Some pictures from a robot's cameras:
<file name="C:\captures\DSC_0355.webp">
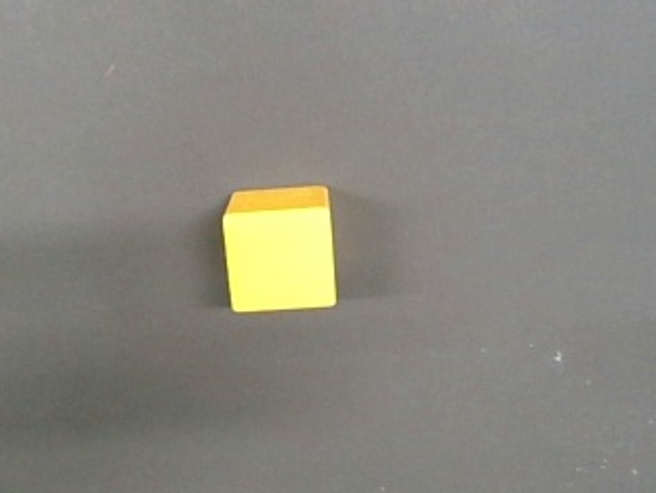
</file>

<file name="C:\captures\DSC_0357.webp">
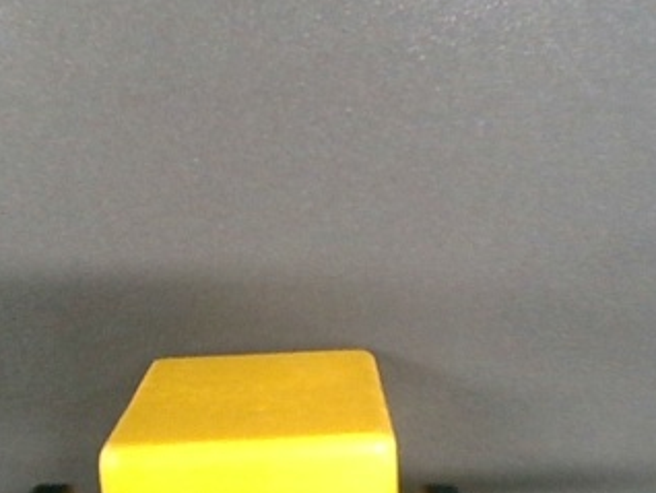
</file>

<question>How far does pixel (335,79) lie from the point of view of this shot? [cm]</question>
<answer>17.3cm.</answer>
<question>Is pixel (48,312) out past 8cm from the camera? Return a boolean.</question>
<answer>True</answer>
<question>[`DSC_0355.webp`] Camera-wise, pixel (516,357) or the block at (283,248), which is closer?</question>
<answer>The block at (283,248).</answer>
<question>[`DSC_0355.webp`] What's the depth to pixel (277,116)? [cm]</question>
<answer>41.0cm.</answer>
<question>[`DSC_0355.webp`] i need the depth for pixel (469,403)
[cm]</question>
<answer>45.9cm.</answer>
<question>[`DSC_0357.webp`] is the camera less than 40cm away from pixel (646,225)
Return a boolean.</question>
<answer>True</answer>
